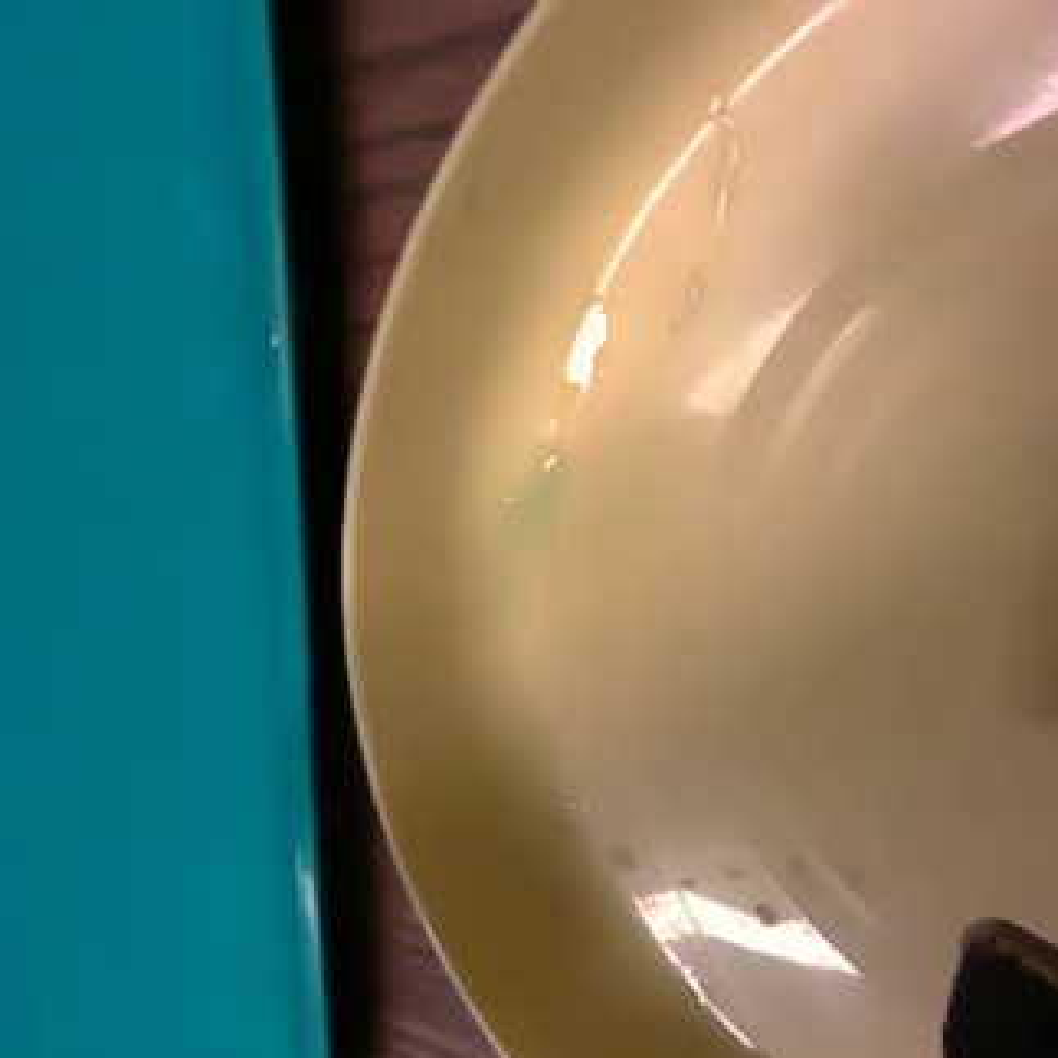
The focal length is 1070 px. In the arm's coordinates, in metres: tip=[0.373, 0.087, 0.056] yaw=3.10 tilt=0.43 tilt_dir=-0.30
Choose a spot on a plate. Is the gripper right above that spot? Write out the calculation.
Plate: at (922, 542)
Going straight down, the gripper lands at: (599, 735)
Offset right in the picture ≈ 0.036 m
Offset up in the picture ≈ 0.030 m
Picture right, in the arm's axes = (cos(yaw), sin(yaw)) = (cos(3.10), sin(3.10)) = (-0.999, 0.042)
Picture up, in the arm's axes = (-sin(yaw), cos(yaw)) = (-0.042, -0.999)
Move = offset right × picture right + offset up × picture up = 0.036 × (-0.999, 0.042) + 0.030 × (-0.042, -0.999) = (-0.037, -0.028) m
Target = tip + move = (0.373, 0.087) + (-0.037, -0.028) = (0.336, 0.059) m
Distance to move = √((-0.037)² + (-0.028)²) = 0.046 m
Lined up (within 0.02 m)? 0.046 ≥ 0.02, so no
